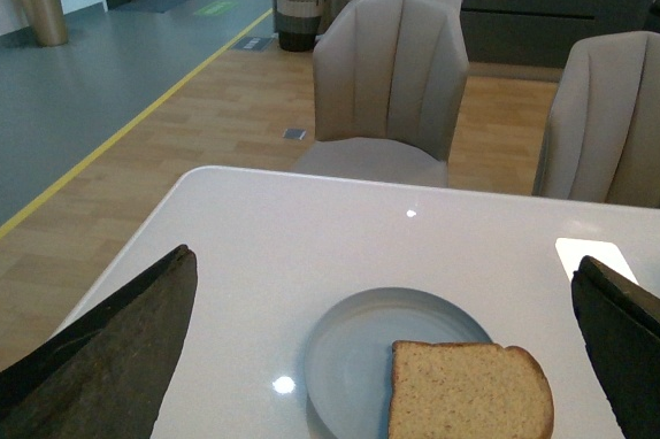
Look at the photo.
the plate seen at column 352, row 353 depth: 18.8 in
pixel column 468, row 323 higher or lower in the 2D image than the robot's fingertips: lower
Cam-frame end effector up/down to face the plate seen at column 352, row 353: down
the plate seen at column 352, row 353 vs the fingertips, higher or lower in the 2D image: lower
